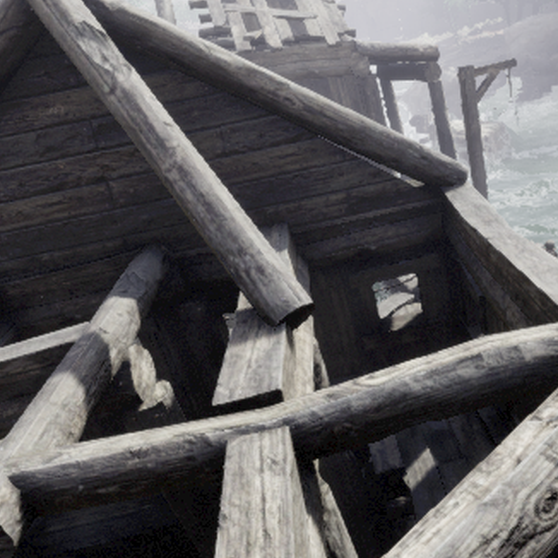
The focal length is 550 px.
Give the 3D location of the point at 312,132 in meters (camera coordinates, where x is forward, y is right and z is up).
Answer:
(7.20, 0.48, 1.83)

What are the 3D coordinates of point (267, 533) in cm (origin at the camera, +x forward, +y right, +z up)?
(266, -5, -126)

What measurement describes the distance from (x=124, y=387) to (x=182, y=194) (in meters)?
1.93

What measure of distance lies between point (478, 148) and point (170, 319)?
9.49 m

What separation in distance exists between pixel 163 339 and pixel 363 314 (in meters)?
2.97

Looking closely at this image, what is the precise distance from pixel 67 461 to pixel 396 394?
2117mm

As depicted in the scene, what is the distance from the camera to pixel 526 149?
28508mm

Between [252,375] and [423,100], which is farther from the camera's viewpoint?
[423,100]

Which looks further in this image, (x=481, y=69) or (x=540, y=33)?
(x=540, y=33)

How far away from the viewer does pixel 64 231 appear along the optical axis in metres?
7.82

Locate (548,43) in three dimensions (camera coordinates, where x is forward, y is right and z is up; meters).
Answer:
(41.94, 21.24, 18.50)

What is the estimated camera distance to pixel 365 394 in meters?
3.39

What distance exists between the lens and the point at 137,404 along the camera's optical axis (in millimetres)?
5780

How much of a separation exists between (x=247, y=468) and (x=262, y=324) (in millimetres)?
1753

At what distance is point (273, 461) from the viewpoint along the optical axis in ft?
10.3

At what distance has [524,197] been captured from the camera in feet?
73.1

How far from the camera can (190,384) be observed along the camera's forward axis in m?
8.75

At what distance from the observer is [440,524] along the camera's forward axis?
191 cm

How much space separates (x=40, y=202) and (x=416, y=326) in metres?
5.36

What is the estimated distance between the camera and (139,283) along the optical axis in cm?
671

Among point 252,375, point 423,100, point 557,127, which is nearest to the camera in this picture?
point 252,375

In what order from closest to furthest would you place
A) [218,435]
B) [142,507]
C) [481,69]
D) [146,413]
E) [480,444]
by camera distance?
[218,435]
[146,413]
[480,444]
[142,507]
[481,69]
